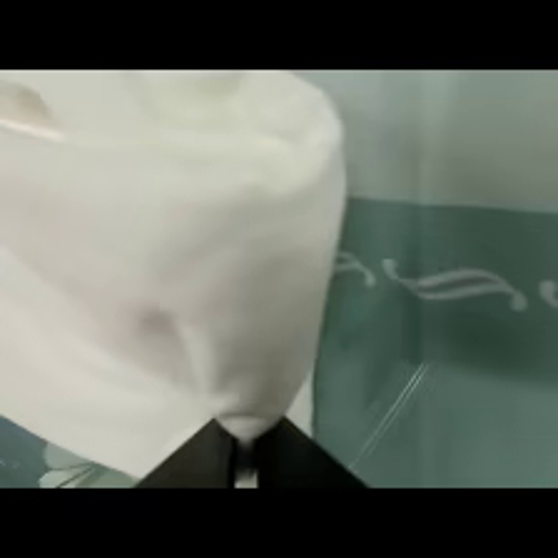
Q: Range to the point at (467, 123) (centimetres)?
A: around 11.0 cm
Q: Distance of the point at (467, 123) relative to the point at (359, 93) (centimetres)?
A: around 2.3 cm
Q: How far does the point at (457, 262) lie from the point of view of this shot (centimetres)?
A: around 12.5 cm
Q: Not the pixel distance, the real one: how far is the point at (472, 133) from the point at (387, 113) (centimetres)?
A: around 1.7 cm
